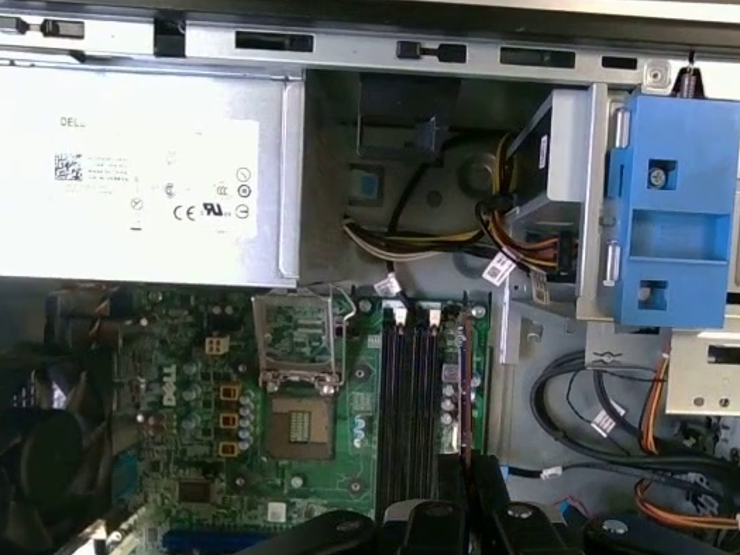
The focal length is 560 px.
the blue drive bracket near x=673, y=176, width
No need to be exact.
4 cm.
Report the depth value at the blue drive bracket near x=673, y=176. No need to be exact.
20 cm.
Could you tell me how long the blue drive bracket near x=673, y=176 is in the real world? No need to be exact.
8 cm.
